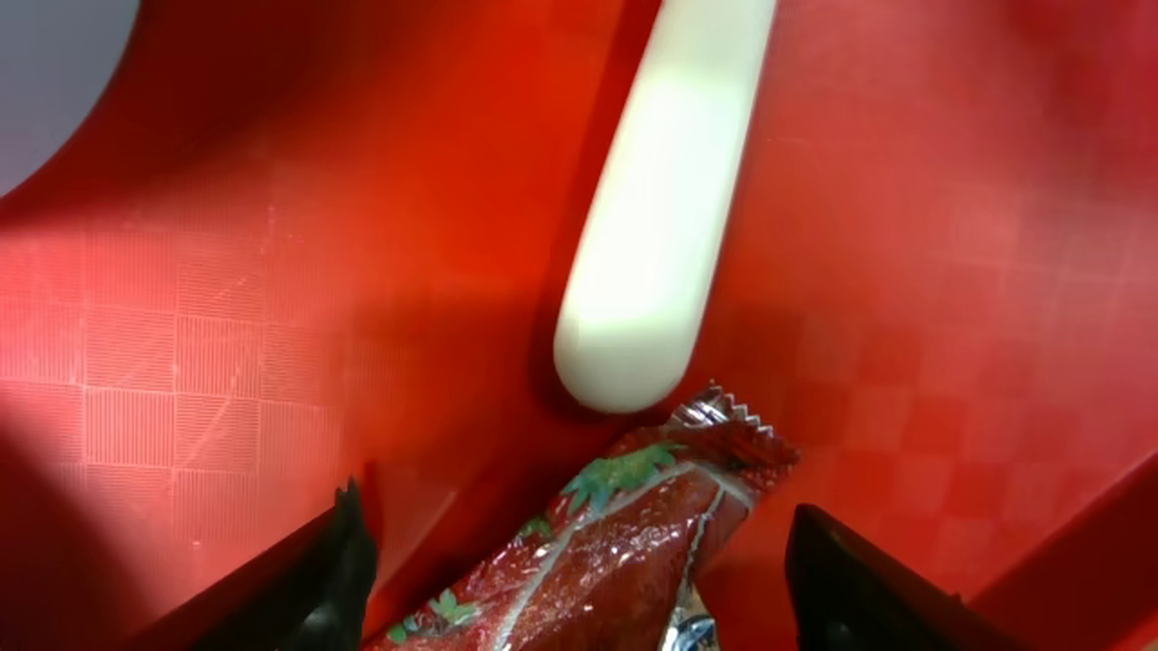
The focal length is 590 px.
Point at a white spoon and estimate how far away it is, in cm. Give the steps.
Position in the image: (661, 201)
Edges: (600, 182), (727, 217)
Apparent span = sqrt((727 - 600)^2 + (217 - 182)^2) = 132 px
Actual span: about 1.9 cm
Distance from the camera = focal length * actual span / apparent span = 590 * 1.9 / 132 = 8.5 cm
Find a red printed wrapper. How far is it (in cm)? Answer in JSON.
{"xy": [625, 516], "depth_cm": 9.0}
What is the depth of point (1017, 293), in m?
0.107
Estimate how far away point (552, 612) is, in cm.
9.0
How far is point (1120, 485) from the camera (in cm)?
11.7
